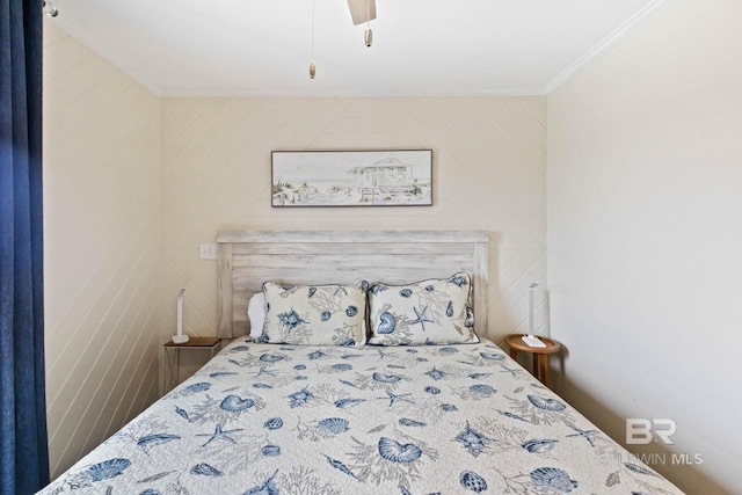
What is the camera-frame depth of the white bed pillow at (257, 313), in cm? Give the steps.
Opposite edges: (256, 292), (256, 340)
Actual size across the view ≈ 32.8 cm
Size in pixels = 340 − 292 = 48 px
Focal length ≈ 340 px
Depth = focal length × actual size ÷ size in pixels = 340 × 32.8 ÷ 48 = 232.3 cm
